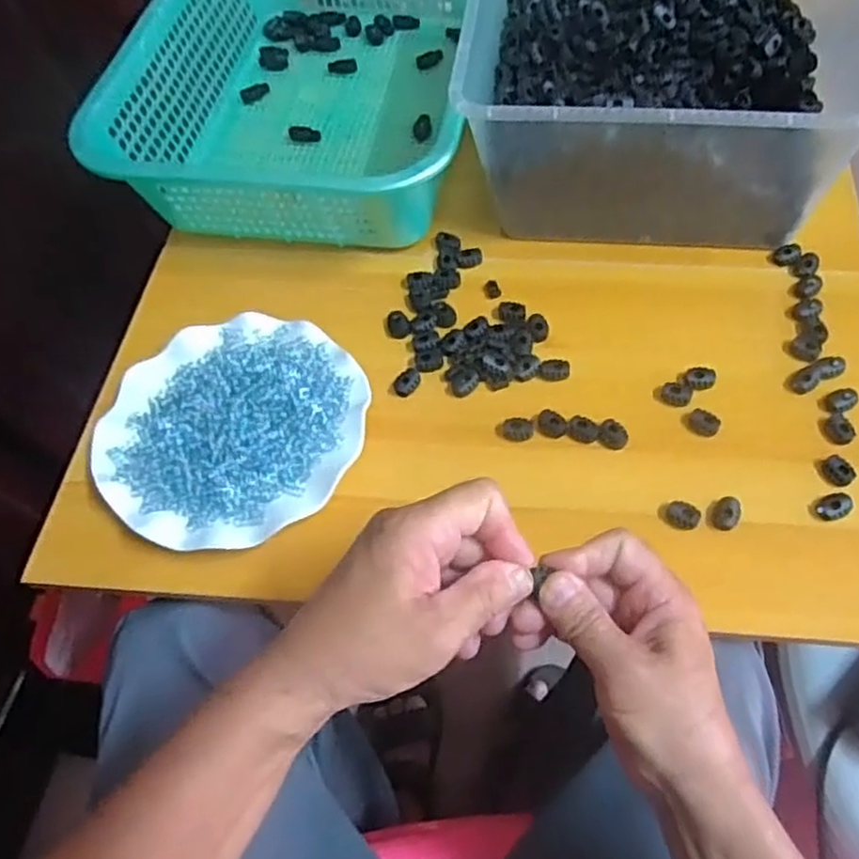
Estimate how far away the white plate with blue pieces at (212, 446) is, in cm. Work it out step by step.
Edge pixels: (92, 432), (366, 432)
Real size ≈ 19.4 cm
Apparent size = 366 − 92 = 274 px
Focal length ≈ 710 px
Depth = focal length × real size / apparent size = 710 × 19.4 / 274 = 50.3 cm
